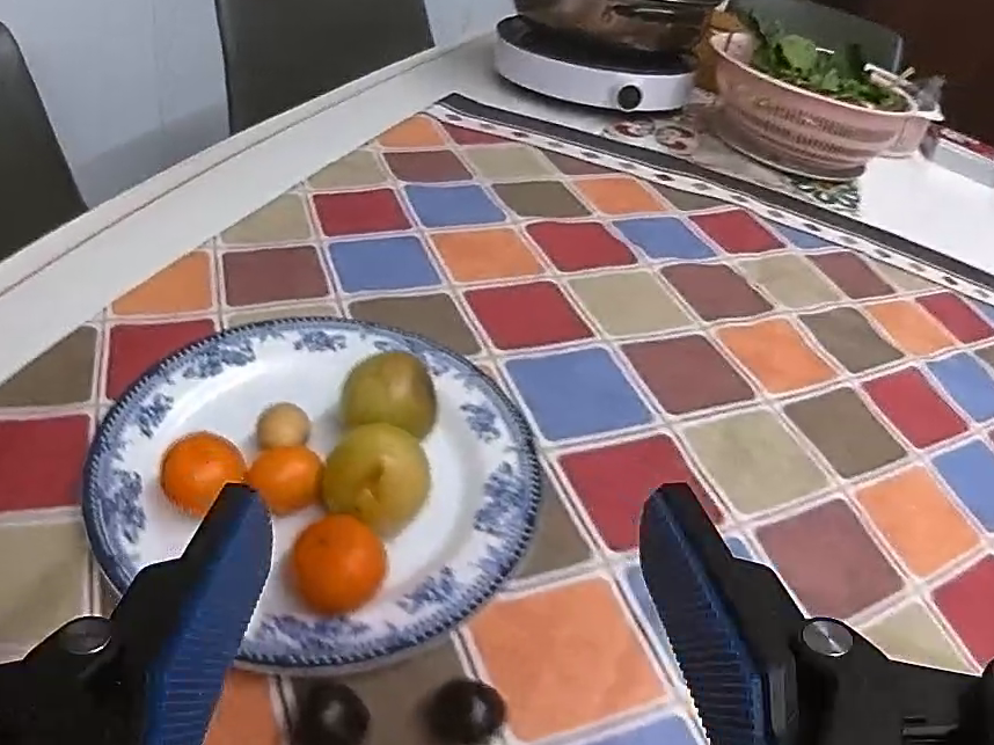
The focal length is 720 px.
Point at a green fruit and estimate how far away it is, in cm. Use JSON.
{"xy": [377, 475], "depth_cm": 28.6}
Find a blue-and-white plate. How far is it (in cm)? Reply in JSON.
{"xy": [474, 527], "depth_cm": 31.1}
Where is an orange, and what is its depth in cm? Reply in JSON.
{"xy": [338, 559], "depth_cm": 26.3}
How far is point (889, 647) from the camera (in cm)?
26.6
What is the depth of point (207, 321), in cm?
42.7
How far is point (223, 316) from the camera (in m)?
0.43
